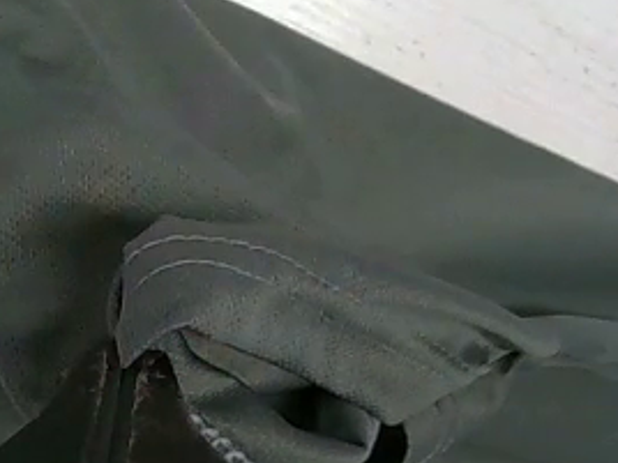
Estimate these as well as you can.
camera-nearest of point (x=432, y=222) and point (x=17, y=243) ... Point (x=17, y=243)
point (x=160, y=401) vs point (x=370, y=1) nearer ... Point (x=160, y=401)
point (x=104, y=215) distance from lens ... 19.8 cm
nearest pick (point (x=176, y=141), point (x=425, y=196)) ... Point (x=176, y=141)
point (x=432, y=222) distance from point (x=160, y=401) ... 17.3 cm
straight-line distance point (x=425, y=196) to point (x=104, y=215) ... 11.1 cm
